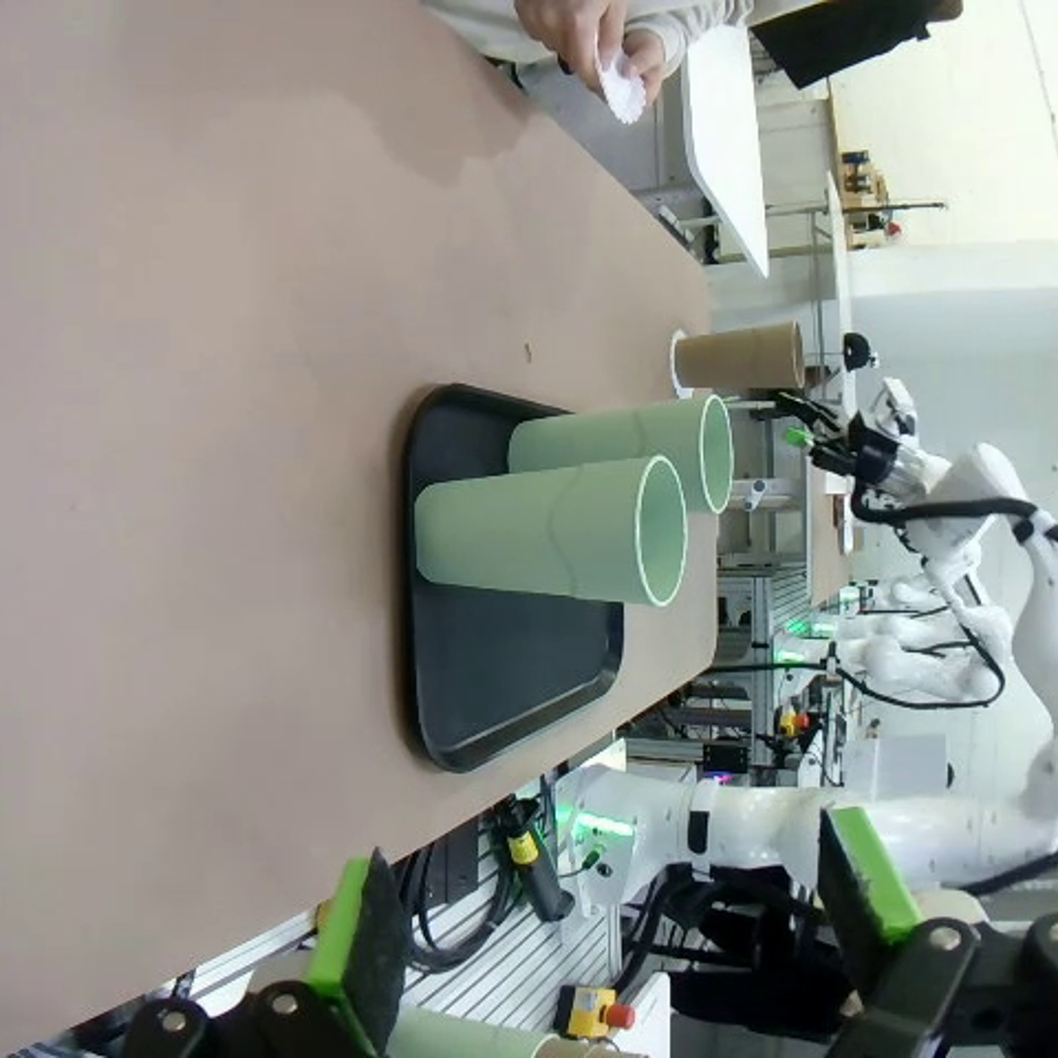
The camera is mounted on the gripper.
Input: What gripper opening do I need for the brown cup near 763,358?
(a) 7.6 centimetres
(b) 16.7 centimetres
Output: (a) 7.6 centimetres
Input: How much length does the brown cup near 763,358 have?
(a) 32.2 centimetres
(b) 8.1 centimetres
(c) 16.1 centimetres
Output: (c) 16.1 centimetres
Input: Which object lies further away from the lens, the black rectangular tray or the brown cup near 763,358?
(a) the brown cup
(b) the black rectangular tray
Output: (a) the brown cup
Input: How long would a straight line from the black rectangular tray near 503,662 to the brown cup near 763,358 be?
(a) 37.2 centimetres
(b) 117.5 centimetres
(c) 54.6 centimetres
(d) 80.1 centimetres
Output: (c) 54.6 centimetres
